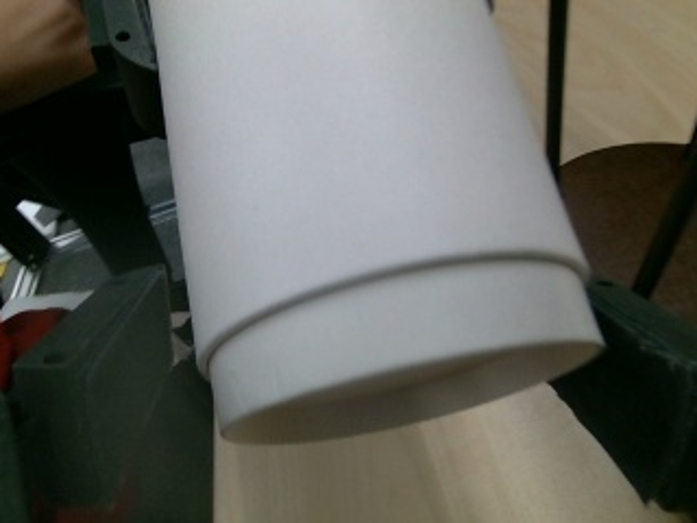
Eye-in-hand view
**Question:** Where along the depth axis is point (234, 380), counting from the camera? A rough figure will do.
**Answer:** approx. 3 inches

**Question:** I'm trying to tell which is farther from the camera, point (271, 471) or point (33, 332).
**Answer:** point (33, 332)

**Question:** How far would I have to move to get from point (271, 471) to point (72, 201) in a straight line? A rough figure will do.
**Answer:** approx. 14 inches

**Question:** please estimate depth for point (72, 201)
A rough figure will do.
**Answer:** approx. 16 inches

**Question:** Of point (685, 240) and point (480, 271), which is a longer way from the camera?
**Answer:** point (685, 240)

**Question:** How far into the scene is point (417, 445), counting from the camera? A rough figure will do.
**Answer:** approx. 7 inches

